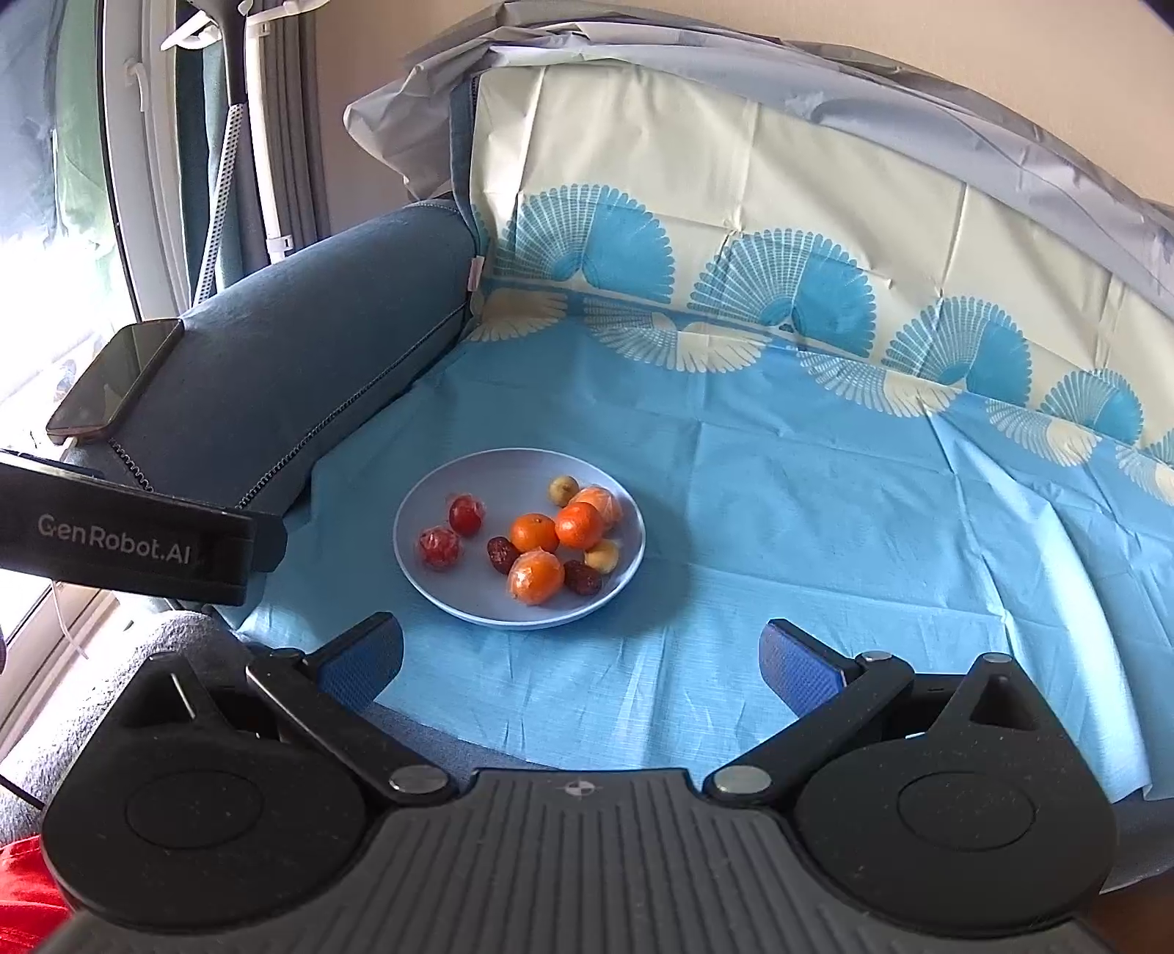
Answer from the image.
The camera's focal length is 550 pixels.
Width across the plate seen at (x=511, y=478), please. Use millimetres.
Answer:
Approximately 197 mm.
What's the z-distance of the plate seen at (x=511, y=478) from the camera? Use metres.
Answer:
0.491 m, roughly.
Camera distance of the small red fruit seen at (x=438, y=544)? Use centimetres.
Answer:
It's about 40.3 cm away.
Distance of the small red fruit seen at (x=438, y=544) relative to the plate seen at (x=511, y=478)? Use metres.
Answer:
Around 0.111 m.
